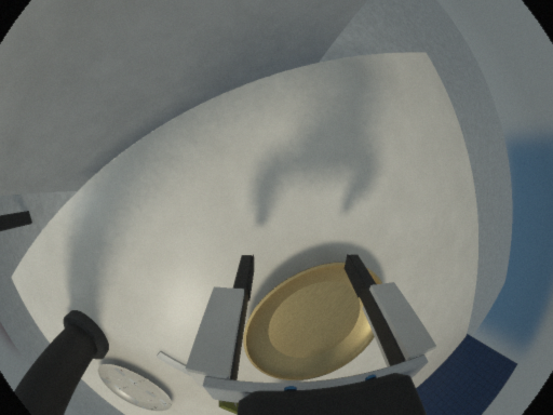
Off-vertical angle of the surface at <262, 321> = 65 deg
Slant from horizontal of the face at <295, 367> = 30 deg
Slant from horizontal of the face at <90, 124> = 90 deg
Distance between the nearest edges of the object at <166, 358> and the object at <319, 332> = 4 inches
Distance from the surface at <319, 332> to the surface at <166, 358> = 9 inches
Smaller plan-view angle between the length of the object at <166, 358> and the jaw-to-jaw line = 40 deg
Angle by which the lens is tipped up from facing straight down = 12 deg
